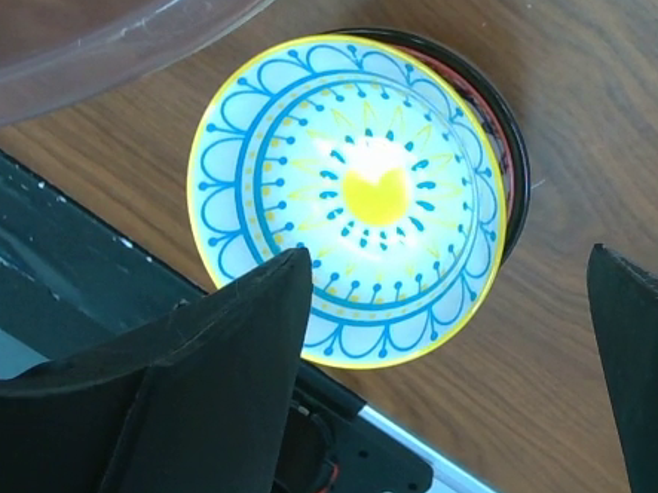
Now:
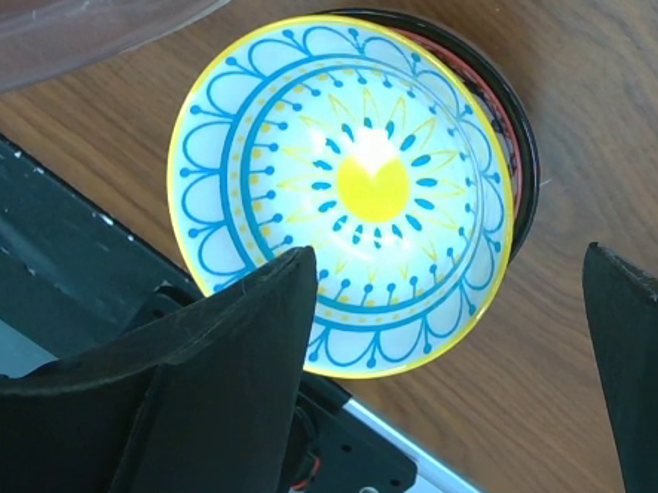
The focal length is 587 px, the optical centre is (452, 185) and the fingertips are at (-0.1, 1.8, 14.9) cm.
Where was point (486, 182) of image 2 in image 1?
[480, 179]
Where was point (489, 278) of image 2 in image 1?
[486, 266]
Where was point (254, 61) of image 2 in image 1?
[263, 80]
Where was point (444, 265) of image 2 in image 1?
[446, 260]
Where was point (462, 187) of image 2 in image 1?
[459, 187]
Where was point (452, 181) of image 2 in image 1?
[449, 183]
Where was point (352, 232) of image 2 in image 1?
[360, 236]
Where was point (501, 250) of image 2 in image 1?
[496, 239]
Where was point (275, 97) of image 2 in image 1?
[283, 113]
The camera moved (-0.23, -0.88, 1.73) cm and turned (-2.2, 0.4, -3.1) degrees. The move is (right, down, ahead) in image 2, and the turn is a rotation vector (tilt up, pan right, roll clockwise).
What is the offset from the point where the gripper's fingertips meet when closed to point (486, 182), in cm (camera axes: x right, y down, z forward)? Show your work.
In image 1: (480, 179)
Lens distortion: small
Corrected for the turn = (480, 179) rotated by (2.2, -0.4, 3.1) degrees = (477, 158)
Parallax in y = 158 - 182 = -24 px
Pixels from centre = 158 - 185 = -27 px
Depth = (focal length * move down - pixels from centre * move ahead) / parallax = (587 * (-0.88) - (-27) * 1.73) / (-24) = (-516.56 - (-46.71)) / (-24) = -469.85 / (-24) = 19.6 cm
Right of the camera = (x - centre x) * depth / focal length = (486 - 452) * 19.6 / 587 = 1.1 cm
Down from the camera = (y - centre y) * depth / focal length = (182 - 185) * 19.6 / 587 = -0.1 cm
Offset = (right, down, depth) - fingertips = (1.1, -0.1, 19.6) - (-0.1, 1.8, 14.9) = (1.2, -1.9, 4.7) cm
Is that point where the fingertips would close? no
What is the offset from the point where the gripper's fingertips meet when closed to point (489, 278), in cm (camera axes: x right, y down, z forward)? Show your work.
In image 1: (486, 266)
Lens distortion: small
Corrected for the turn = (486, 266) rotated by (2.2, -0.4, 3.1) degrees = (478, 245)
Parallax in y = 245 - 278 = -33 px
Pixels from centre = 245 - 185 = 60 px
Depth = (focal length * move down - pixels from centre * move ahead) / parallax = (587 * (-0.88) - 60 * 1.73) / (-33) = (-516.56 - 103.8) / (-33) = -620.36 / (-33) = 18.8 cm
Right of the camera = (x - centre x) * depth / focal length = (489 - 452) * 18.8 / 587 = 1.2 cm
Down from the camera = (y - centre y) * depth / focal length = (278 - 185) * 18.8 / 587 = 3.0 cm
Offset = (right, down, depth) - fingertips = (1.2, 3.0, 18.8) - (-0.1, 1.8, 14.9) = (1.3, 1.2, 3.9) cm
Is that point where the fingertips would close? no
